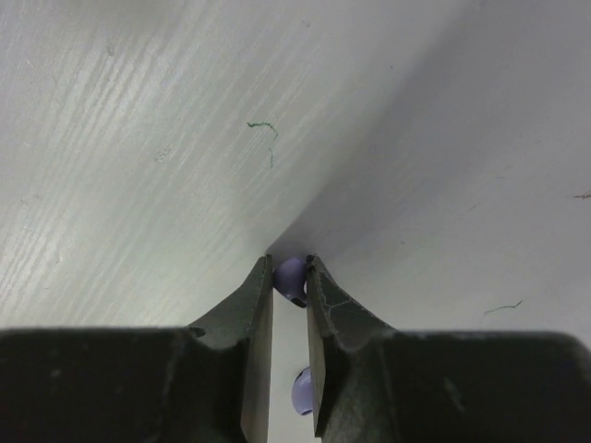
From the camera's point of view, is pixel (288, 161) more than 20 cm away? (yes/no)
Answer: No
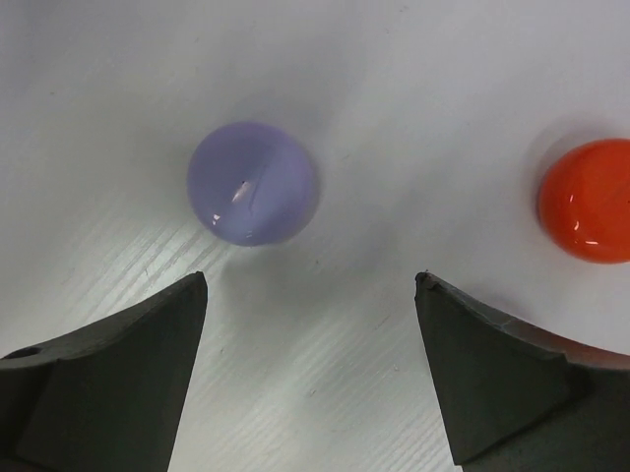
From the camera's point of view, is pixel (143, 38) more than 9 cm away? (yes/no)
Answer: Yes
